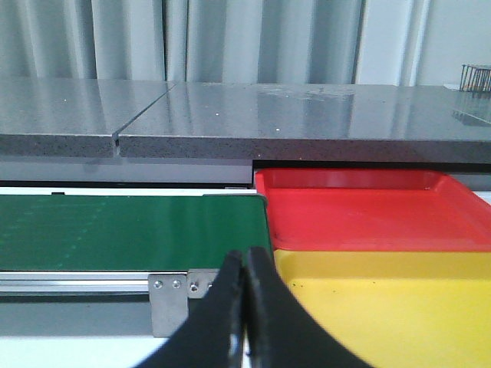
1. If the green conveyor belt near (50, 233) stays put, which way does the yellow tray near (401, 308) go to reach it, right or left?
left
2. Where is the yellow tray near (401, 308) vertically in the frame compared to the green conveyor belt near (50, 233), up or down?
down
